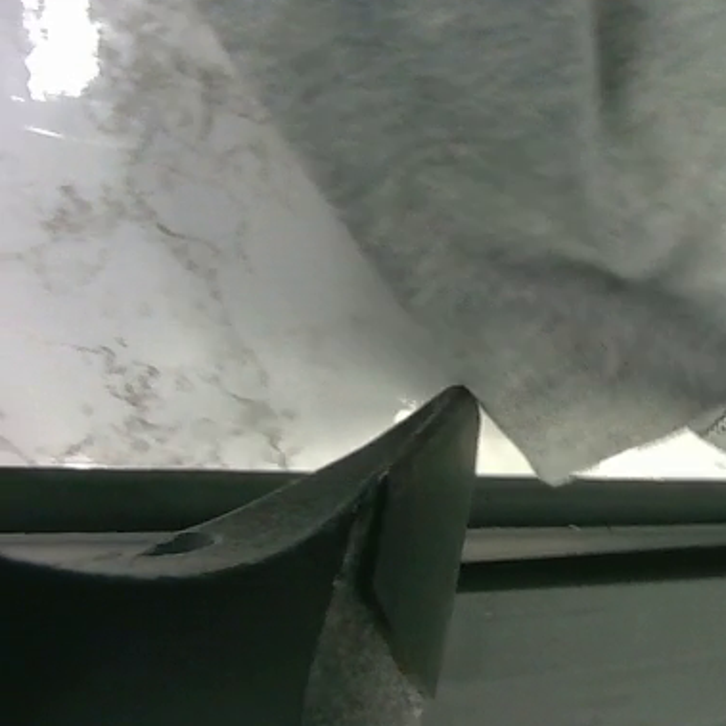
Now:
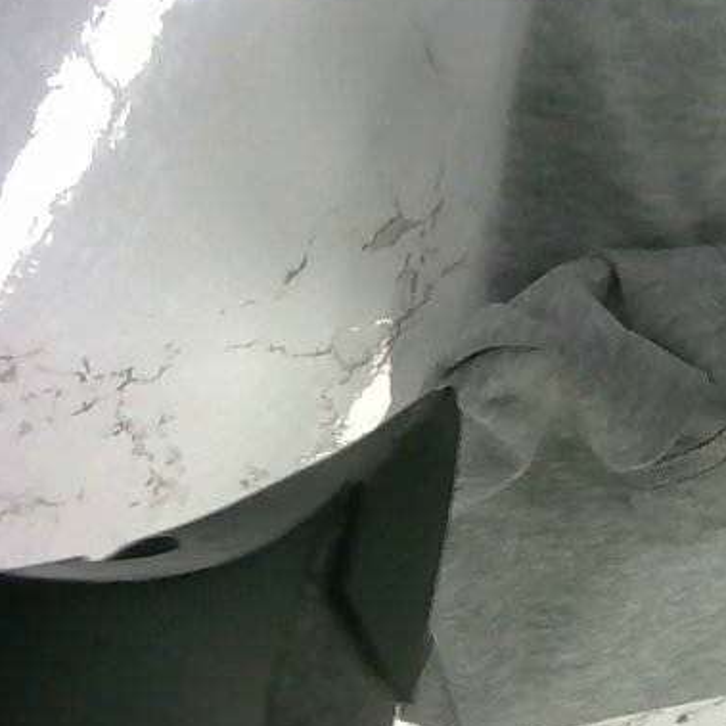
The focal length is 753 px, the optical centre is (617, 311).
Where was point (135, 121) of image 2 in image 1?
out of view
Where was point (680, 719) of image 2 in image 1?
out of view
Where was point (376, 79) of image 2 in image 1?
out of view
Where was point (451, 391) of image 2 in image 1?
on the gripper
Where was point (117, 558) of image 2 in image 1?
on the gripper
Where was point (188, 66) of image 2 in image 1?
out of view
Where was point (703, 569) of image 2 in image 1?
out of view
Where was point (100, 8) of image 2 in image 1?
out of view
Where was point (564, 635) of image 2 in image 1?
out of view
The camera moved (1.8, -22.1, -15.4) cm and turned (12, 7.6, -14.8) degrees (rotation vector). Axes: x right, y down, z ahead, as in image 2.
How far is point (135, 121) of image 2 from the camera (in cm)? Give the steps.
In image 1: out of view, so can't triangulate
Estimated depth ≈ 13.9 cm
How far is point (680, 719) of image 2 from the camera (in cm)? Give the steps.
In image 1: out of view, so can't triangulate
Estimated depth ≈ 28.5 cm
